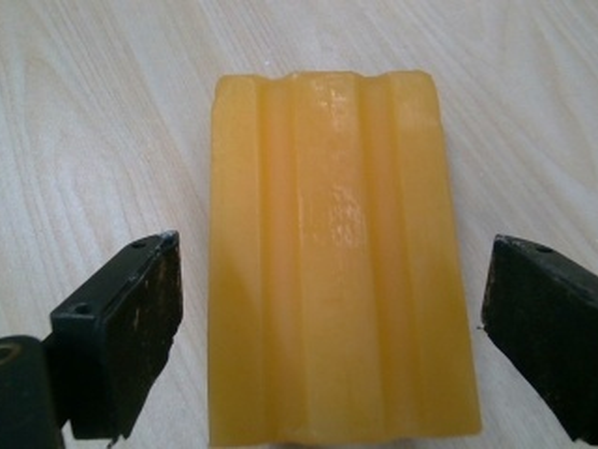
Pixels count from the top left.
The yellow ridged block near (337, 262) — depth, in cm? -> Roughly 11.4 cm.
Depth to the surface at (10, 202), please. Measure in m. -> Maybe 0.146 m.
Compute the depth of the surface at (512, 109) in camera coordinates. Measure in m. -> Roughly 0.159 m from the viewpoint.
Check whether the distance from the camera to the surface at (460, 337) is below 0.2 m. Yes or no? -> Yes.
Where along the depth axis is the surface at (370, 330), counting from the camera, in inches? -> It's about 4.4 in away.
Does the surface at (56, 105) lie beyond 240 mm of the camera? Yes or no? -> No.
